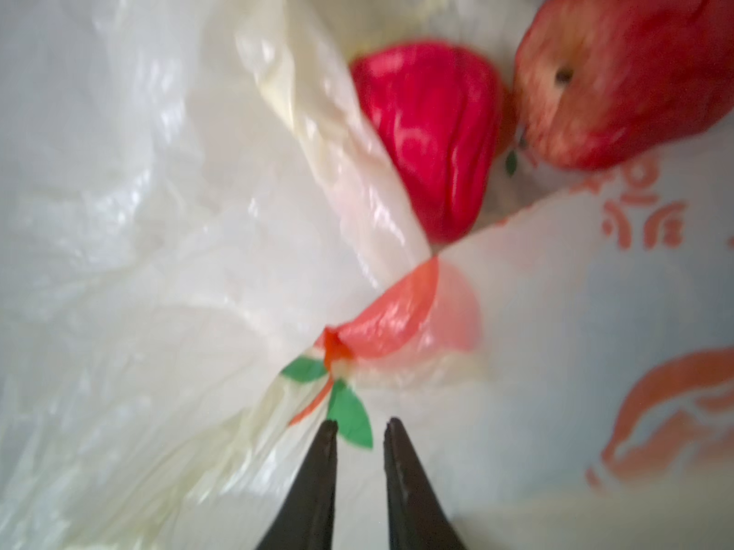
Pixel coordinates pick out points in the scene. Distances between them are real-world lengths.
Q1. How far apart, point to point, are the spot at pixel [205, 337] and the spot at pixel [14, 395]? Tell me briefly.
A1. approx 15.5 centimetres

Q2. Let me know the depth of the spot at pixel [14, 395]. Tell me briefly.
A2. Depth: 21.2 centimetres.

Q3. distance camera the spot at pixel [560, 66]
Tell me briefly.
A3. The spot at pixel [560, 66] sits about 11.2 centimetres away.

Q4. What's the camera's distance to the spot at pixel [205, 337]? Tell me briefly.
A4. Approximately 18.9 centimetres.

Q5. How far is the spot at pixel [181, 254] located from the spot at pixel [300, 264]? Tell me briefly.
A5. Around 7.7 centimetres.

Q6. between the spot at pixel [300, 264] and the spot at pixel [64, 397] which is further from camera
Tell me briefly.
A6. The spot at pixel [64, 397].

